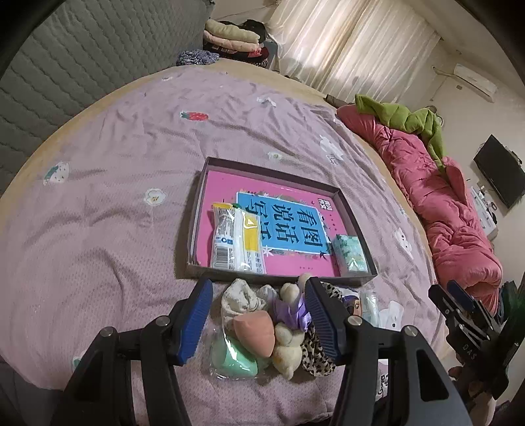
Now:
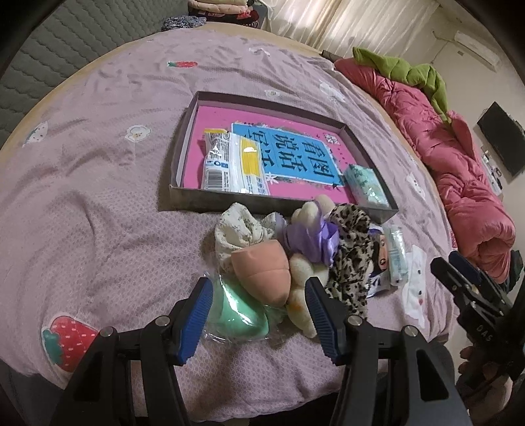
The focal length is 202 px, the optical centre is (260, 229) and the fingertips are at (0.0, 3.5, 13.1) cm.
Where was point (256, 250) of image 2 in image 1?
[251, 321]
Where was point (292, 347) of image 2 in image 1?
[275, 385]
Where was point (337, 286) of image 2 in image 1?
[311, 344]
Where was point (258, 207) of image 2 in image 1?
[255, 280]
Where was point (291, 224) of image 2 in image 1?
[279, 296]
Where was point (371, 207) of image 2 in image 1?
[350, 276]
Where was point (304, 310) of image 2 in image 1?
[283, 360]
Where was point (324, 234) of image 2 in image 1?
[300, 312]
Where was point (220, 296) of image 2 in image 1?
[224, 349]
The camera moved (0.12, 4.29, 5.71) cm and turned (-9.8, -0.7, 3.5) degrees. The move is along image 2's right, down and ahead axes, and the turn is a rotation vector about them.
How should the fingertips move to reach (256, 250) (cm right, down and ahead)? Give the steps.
Match in image 1: (251, 321)
Lens distortion: too large to triangulate
Depth ≈ 13.7 cm
Right of the camera = (x - centre x) · depth / focal length = (256 - 260) · 13.7 / 202 = -0.3 cm
Down from the camera = (y - centre y) · depth / focal length = (250 - 229) · 13.7 / 202 = 1.4 cm
From the fingertips = (right, down, depth) - fingertips = (-0.3, 1.4, 13.7) - (0.0, 3.5, 13.1) = (-0.3, -2.1, 0.6) cm
Would the fingertips close on that exact spot? maybe
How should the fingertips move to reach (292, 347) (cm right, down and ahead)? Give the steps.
Match in image 1: (275, 385)
Lens distortion: too large to triangulate
Depth ≈ 16.1 cm
Right of the camera ≈ 3.0 cm
Down from the camera ≈ 10.9 cm
From the fingertips = (right, down, depth) - fingertips = (3.0, 10.9, 16.1) - (0.0, 3.5, 13.1) = (3.0, 7.4, 3.0) cm
Would the fingertips close on that exact spot? no
